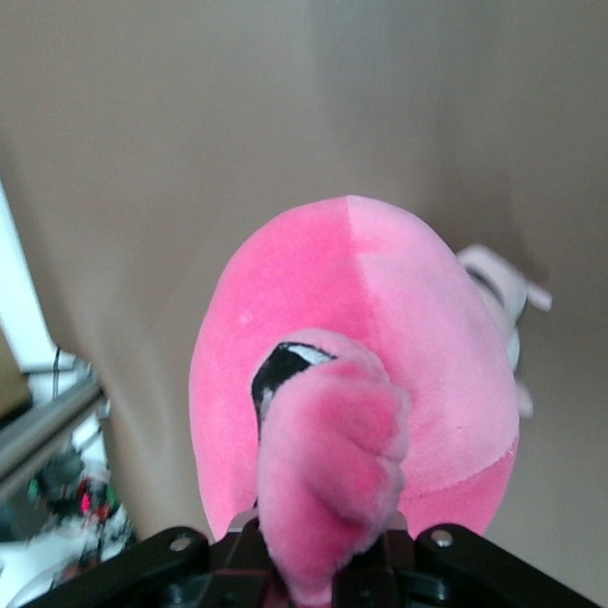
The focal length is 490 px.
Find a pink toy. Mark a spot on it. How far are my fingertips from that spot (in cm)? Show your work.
Where the fingertips would meet: pixel (325, 484), depth: about 16.4 cm
Pink toy: pixel (350, 341), depth: about 16.3 cm
Ahead = object depth - fingertip depth = 16.3 - 16.4 = -0.1 cm
Right of the fingertips: about 0.8 cm
Down from the fingertips: about -4.8 cm
Total distance = sqrt(ahead^2 + right^2 + down^2) = sqrt((-0.1)^2 + 0.8^2 + (-4.8)^2) = 4.9 cm
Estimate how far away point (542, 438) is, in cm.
60.6
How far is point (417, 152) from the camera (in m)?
0.518
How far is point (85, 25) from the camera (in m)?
0.506
